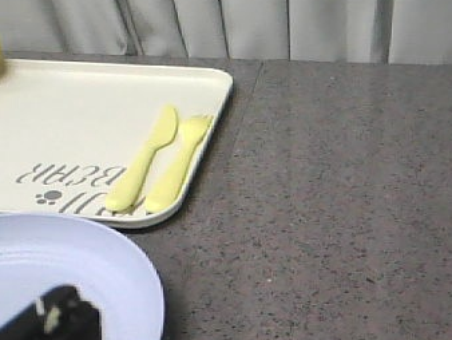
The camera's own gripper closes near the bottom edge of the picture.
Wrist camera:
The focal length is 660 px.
How far forward, along the gripper's axis, is the pale yellow spoon-like utensil at (125,192) from the tips of the jaws, in inches? Format: JSON
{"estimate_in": 14.7}
Looking at the image, is the pale yellow spoon-like utensil at (125,192) situated on the gripper's left or right? Format: JSON
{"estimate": "left"}
